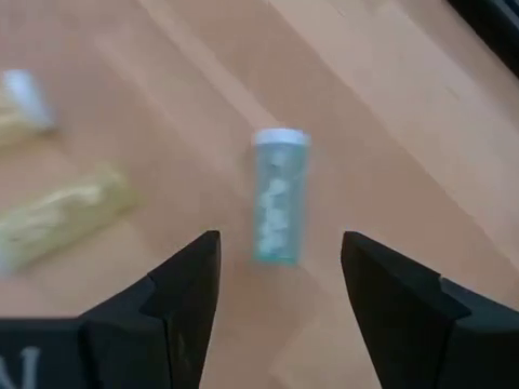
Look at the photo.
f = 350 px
<question>Quick check: fingertips to the teal vial located at (278, 195), along the approach axis, how far, in cm? Leave out the unit.</question>
<answer>6.0</answer>
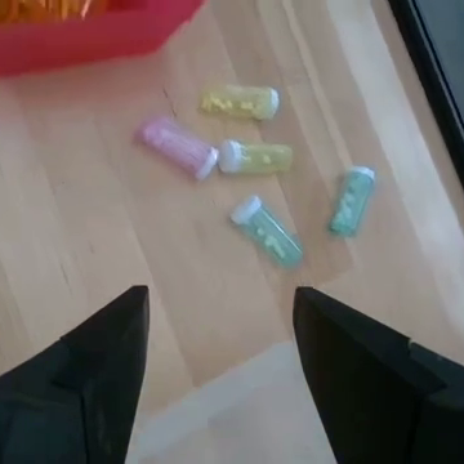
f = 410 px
<question>Quick check: fingertips to the vials located at (270, 235), along the approach axis, how far, in cm? Leave out the unit.</question>
<answer>21.7</answer>
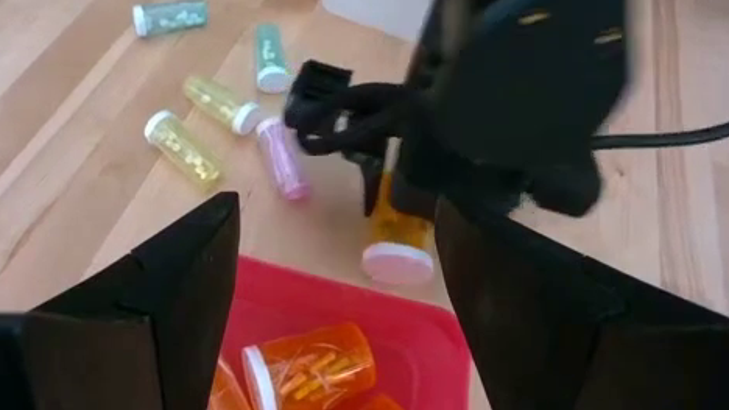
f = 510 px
<question>Quick check: fingertips to the red bin located at (412, 317), along the approach axis, how far, in cm? Leave out the unit.</question>
<answer>14.0</answer>
